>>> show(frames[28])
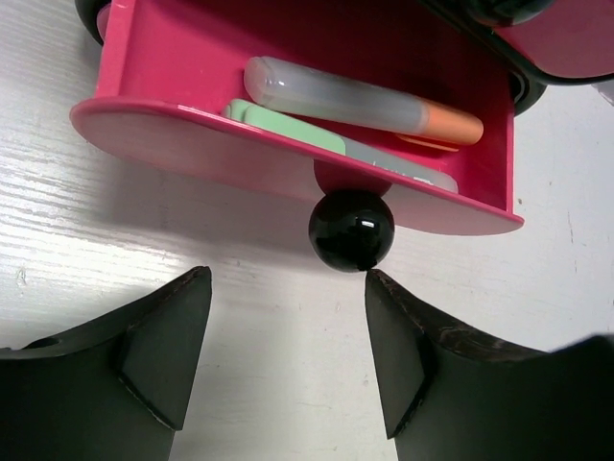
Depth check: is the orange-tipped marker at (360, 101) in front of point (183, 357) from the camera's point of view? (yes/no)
No

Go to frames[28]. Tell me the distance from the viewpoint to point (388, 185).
4.8in

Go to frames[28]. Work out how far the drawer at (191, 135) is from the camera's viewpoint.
3.8in

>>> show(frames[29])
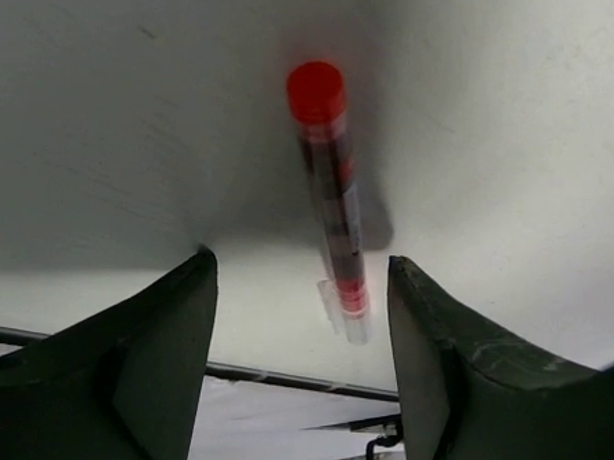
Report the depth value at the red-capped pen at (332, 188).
4.6in

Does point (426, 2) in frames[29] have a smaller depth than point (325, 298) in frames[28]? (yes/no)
Yes

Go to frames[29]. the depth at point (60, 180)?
4.3in

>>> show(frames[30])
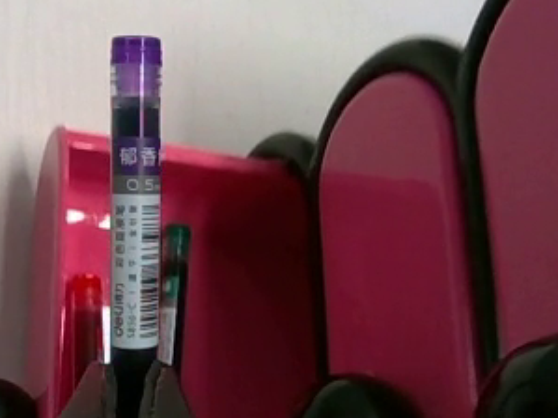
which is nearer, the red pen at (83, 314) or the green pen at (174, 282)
The red pen

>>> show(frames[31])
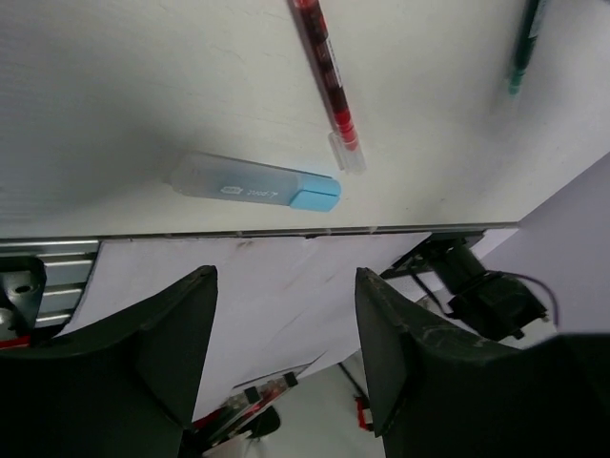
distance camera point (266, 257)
12.0in

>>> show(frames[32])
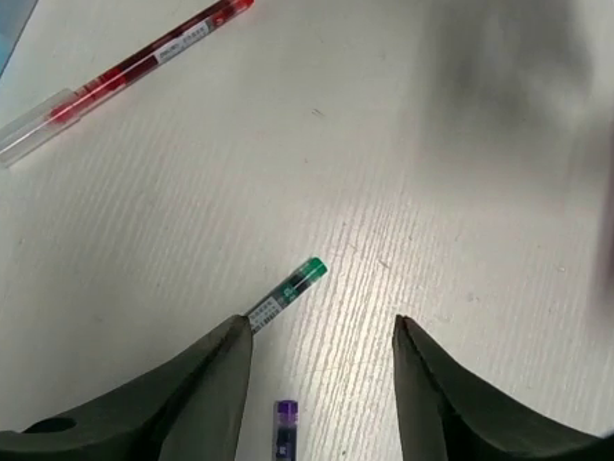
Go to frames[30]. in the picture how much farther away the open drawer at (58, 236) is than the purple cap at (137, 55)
2.1in

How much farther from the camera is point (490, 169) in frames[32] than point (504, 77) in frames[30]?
4.9in

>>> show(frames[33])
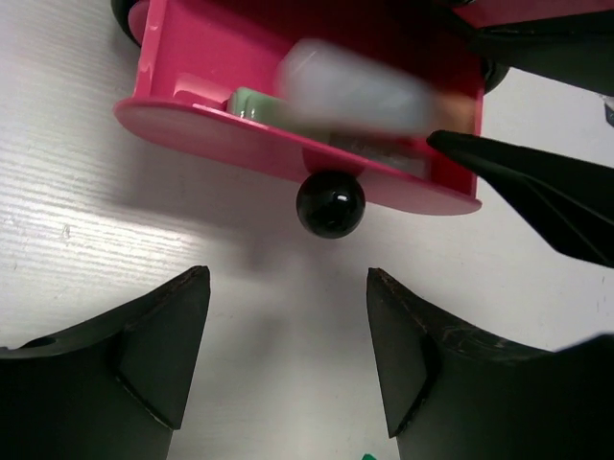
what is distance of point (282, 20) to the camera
7.1in

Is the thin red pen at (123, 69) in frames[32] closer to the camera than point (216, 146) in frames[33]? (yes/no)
No

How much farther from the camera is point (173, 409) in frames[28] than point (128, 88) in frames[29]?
0.8in

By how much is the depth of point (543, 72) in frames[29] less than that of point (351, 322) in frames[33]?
6.9in

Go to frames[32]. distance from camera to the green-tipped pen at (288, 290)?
10.0in

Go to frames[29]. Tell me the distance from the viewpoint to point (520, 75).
3.7in

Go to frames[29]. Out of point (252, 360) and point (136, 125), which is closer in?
Point (136, 125)

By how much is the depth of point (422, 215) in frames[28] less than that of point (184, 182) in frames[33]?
2.7in

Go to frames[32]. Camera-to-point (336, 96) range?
11.1in

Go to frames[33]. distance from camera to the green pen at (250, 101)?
6.1in

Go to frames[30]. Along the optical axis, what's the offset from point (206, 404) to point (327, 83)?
3.4in

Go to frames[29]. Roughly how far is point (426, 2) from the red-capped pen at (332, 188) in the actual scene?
1.9in

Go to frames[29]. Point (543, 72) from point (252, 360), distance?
7.6in

